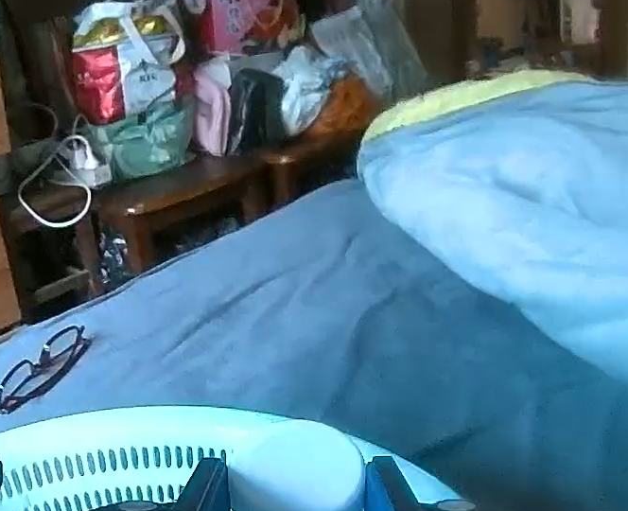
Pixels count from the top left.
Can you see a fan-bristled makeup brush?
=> No.
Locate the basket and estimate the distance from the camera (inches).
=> (115, 464), 15.0 in
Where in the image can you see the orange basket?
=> No orange basket in view, so I can't say.
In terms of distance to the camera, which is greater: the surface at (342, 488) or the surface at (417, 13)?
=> The surface at (417, 13).
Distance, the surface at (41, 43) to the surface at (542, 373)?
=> 54.2 in.
